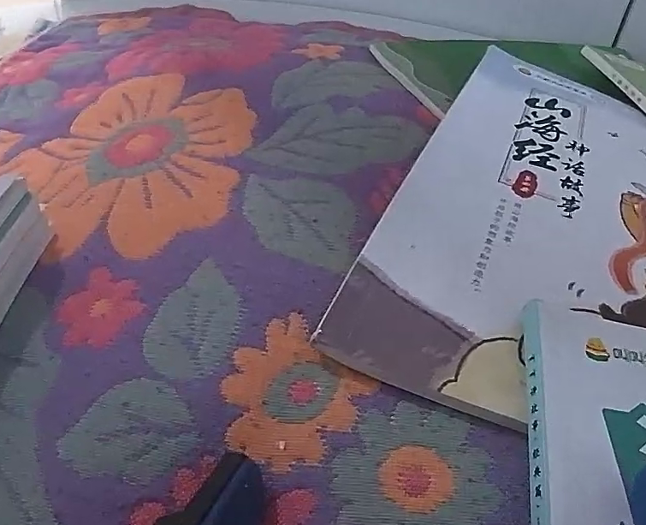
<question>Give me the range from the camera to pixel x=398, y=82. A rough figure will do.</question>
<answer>0.25 metres or so.</answer>
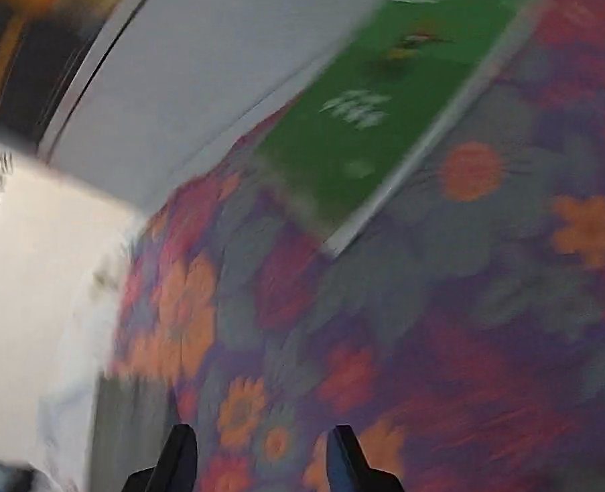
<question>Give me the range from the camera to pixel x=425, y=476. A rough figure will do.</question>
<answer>0.14 metres or so.</answer>
